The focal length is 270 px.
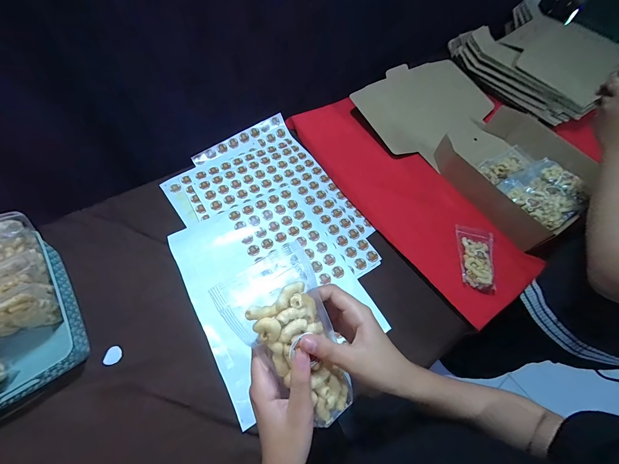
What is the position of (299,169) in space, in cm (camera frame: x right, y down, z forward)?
(-3.0, -19.2, 84.2)

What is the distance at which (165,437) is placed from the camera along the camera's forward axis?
0.648m

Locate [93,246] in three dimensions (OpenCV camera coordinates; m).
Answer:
(-0.570, 0.039, 0.720)

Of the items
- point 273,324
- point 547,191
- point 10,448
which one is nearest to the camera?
point 273,324

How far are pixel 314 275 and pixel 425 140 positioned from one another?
0.562 m

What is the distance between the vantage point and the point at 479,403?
0.294 m

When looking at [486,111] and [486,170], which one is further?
[486,111]

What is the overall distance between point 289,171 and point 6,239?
644mm

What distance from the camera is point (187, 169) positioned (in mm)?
815

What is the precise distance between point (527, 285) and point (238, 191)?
79.8 cm

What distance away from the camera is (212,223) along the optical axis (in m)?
0.728

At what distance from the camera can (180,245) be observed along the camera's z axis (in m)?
0.687

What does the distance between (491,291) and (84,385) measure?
95.1 cm

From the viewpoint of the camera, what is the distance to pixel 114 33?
0.539 m

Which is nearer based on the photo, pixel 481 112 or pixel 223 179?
pixel 223 179

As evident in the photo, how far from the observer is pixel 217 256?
68.0 cm

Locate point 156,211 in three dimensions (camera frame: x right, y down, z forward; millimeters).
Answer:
(-411, -54, 733)

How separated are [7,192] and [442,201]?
1098mm

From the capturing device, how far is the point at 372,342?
25.8 cm

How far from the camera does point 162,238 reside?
69.3cm

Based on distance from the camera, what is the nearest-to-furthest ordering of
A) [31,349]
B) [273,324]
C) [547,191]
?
[273,324] → [31,349] → [547,191]

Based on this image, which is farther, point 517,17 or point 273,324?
point 517,17

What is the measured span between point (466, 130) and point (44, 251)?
46.91 inches
